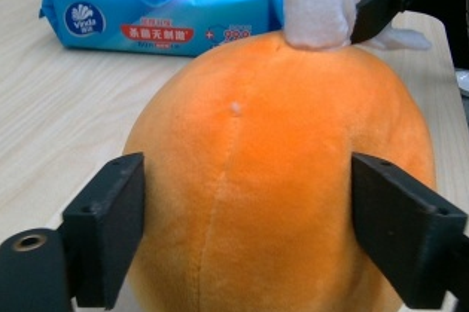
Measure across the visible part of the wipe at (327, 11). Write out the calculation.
Real size ≈ 2.6 cm
Opposite edges: (285, 11), (356, 11)
Apparent size = 356 - 285 = 71 px
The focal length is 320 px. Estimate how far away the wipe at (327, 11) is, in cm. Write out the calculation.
Distance from the camera = focal length × real size / apparent size = 320 × 2.6 / 71 = 11.7 cm
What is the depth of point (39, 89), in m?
0.254
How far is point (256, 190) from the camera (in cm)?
7.8
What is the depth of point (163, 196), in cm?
8.6
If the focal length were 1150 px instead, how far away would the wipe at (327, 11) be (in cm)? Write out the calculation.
Distance from the camera = focal length × real size / apparent size = 1150 × 2.6 / 71 = 42.1 cm
